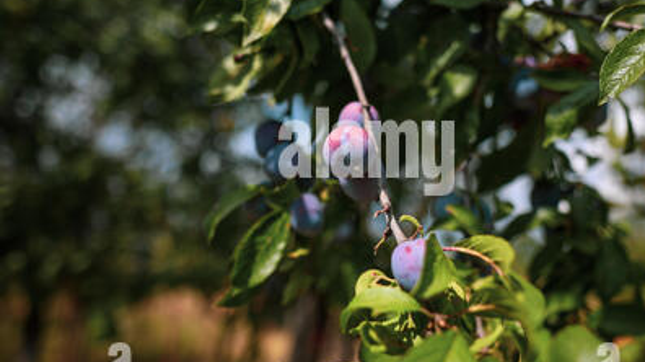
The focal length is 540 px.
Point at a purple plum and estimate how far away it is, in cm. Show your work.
Pixel: (409, 261)
Endpoints: (404, 287), (416, 238)
Span in the image = √((416 - 404)² + (287 - 238)²) = 50 px
Physical span ≈ 3.8 cm
Distance = focal length · physical span / span in the image = 540 · 3.8 / 50 = 41.0 cm
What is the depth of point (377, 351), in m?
0.402
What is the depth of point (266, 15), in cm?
56.7
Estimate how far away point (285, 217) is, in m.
0.616
